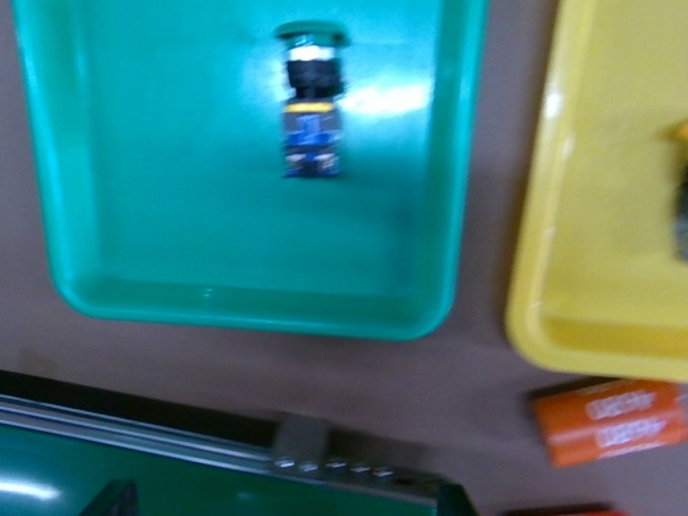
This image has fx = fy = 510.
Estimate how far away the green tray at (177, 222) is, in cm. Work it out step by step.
Actual size ≈ 25.0 cm
Edge pixels: (37, 165), (466, 165)
Apparent size = 466 − 37 = 429 px
Distance = focal length × actual size ÷ apparent size = 510 × 25.0 ÷ 429 = 29.7 cm
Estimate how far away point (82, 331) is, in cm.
36.3
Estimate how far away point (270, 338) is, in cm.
35.0
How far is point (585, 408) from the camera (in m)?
0.314
